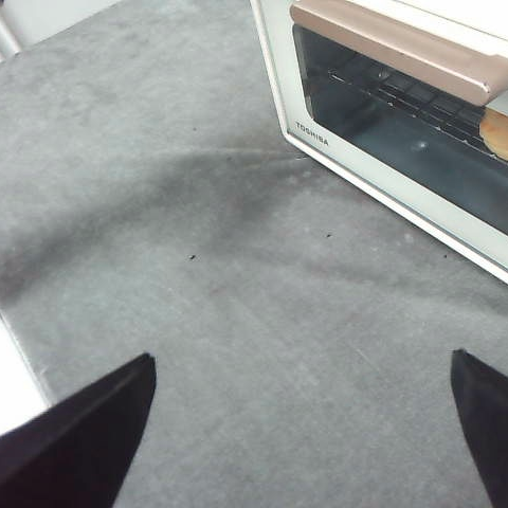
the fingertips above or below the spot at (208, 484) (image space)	Above.
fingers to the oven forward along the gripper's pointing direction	20.7 cm.
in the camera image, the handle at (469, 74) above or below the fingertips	Above.
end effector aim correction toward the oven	Right: 12.3 cm; up: 2.7 cm.
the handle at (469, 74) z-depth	21.7 cm.
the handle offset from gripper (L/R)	Right: 7.5 cm.
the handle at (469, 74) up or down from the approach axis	Up.
